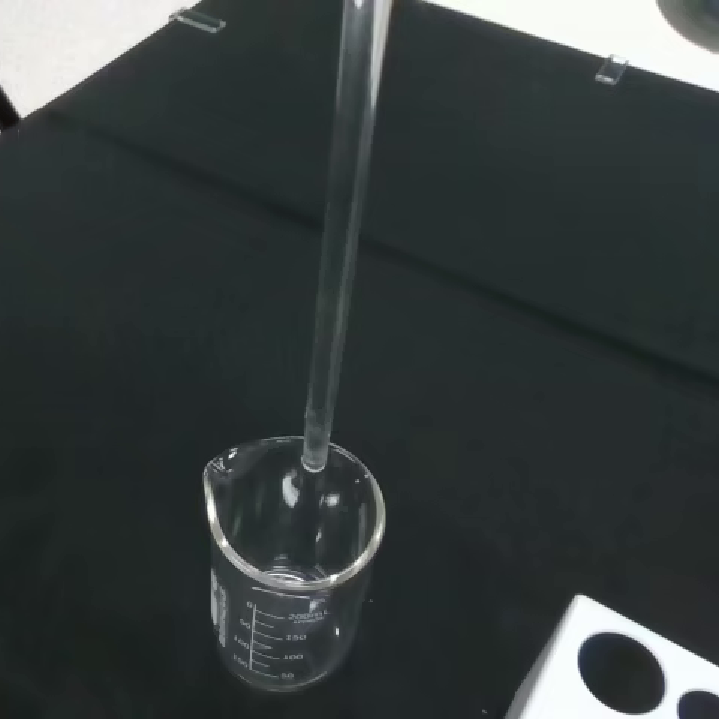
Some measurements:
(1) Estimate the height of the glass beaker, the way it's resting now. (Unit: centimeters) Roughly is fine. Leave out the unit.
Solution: 10
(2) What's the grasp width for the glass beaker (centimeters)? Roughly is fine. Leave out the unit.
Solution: 6
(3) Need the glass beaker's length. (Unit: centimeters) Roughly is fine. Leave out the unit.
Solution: 11
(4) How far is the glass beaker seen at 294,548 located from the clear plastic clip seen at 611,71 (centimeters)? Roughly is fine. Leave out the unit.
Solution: 60
